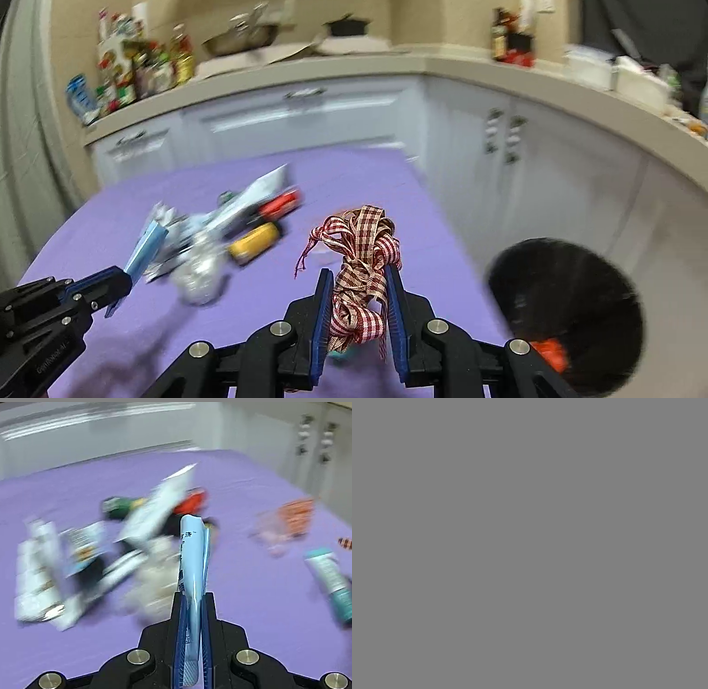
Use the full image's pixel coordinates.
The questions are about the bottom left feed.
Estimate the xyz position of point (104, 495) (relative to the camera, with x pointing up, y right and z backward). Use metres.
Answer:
(0.066, -0.096, -0.371)

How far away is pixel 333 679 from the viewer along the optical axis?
6.4 centimetres

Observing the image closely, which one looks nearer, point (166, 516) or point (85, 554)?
point (85, 554)

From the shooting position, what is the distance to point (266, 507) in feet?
1.144

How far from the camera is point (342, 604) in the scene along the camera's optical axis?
203mm

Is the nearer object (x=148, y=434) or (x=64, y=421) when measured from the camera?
(x=64, y=421)

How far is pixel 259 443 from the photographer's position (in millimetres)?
840

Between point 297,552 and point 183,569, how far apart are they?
0.186 metres

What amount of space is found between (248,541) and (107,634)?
17.2 centimetres

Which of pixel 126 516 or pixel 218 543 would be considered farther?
pixel 126 516

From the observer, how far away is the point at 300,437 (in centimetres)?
67.4

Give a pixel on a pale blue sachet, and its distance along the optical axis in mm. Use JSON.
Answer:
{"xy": [192, 566], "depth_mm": 136}

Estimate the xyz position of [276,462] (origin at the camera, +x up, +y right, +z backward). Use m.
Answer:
(0.253, 0.306, -0.811)

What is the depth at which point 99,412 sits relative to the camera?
71.4 cm

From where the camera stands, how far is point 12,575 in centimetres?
24.4

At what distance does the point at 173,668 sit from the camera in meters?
0.079

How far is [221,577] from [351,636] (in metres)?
0.126

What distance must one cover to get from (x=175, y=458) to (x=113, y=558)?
273 millimetres
